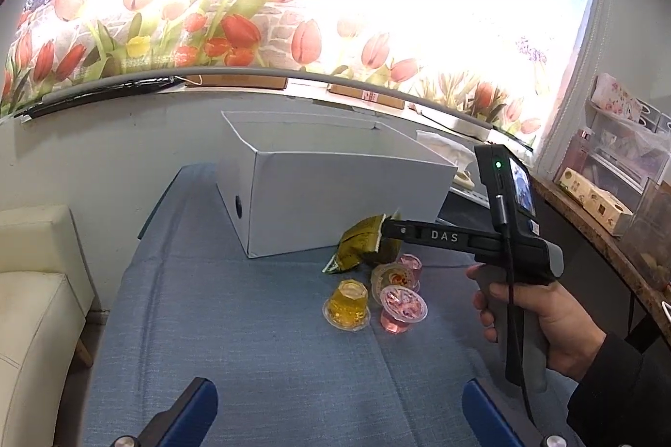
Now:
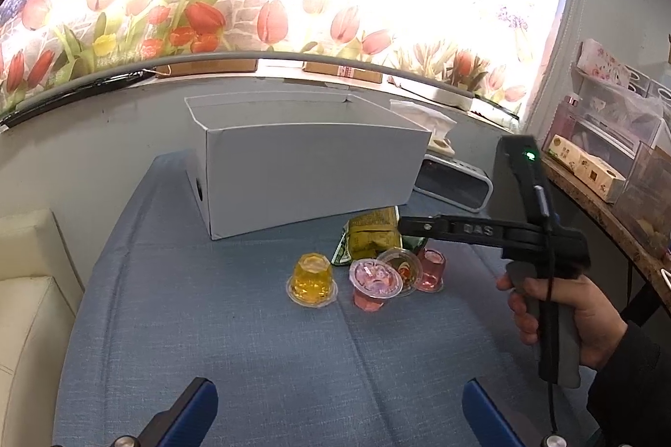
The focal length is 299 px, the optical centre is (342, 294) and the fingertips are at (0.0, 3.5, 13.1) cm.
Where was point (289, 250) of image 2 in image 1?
[324, 274]
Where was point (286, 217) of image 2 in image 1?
[320, 241]
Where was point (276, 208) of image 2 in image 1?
[312, 232]
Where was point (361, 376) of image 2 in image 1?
[393, 395]
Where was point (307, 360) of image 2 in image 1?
[345, 380]
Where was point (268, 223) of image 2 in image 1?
[304, 245]
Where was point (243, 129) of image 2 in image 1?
[290, 154]
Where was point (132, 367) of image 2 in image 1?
[173, 379]
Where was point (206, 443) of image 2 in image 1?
out of view
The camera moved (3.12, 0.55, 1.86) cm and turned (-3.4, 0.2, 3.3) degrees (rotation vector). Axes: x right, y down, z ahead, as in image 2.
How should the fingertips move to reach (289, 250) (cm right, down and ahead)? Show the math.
Match in image 1: (324, 274)
Lens distortion: small
Corrected for the turn = (324, 274) rotated by (3.4, -0.2, -3.3) degrees = (321, 257)
Shift in x = 321 - 289 = 32 px
Pixels from centre = 321 - 342 = -21 px
Depth = (focal length * move right - pixels from centre * move ahead) / shift = (299 * 3.12 - (-21) * 1.86) / 32 = (932.88 - (-39.06)) / 32 = 971.94 / 32 = 30.4 cm
Right of the camera = (x - centre x) * depth / focal length = (289 - 342) * 30.4 / 299 = -5.4 cm
Down from the camera = (y - centre y) * depth / focal length = (250 - 294) * 30.4 / 299 = -4.5 cm
From the fingertips = (right, down, depth) - fingertips = (-5.4, -4.5, 30.4) - (0.0, 3.5, 13.1) = (-5.4, -8.0, 17.3) cm
Between the fingers? no
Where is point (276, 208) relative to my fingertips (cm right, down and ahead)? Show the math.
Match in image 1: (312, 232)
Lens distortion: too large to triangulate
Depth by eye ≈ 30.6 cm
Right of the camera ≈ -7.1 cm
Down from the camera ≈ -9.2 cm
From the fingertips = (right, down, depth) - fingertips = (-7.1, -9.2, 30.6) - (0.0, 3.5, 13.1) = (-7.1, -12.7, 17.5) cm
Between the fingers? no
